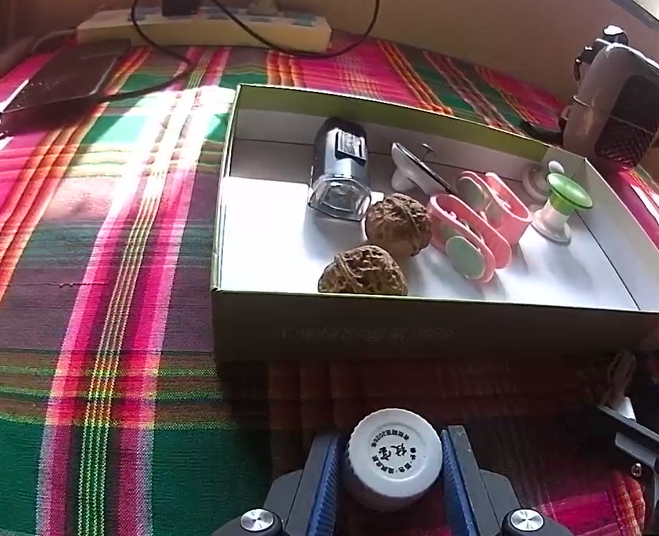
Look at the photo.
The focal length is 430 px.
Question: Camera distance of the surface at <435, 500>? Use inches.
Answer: I'd say 4.6 inches.

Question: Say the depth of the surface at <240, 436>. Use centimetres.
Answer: I'd say 12.1 centimetres.

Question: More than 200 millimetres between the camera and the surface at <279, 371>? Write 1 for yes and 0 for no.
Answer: 0

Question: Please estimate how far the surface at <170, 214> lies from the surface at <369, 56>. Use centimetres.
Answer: Around 33.1 centimetres, point to point.

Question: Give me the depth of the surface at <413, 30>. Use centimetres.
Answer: 49.1 centimetres, roughly.

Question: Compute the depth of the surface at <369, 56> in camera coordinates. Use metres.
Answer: Depth: 0.420 metres.

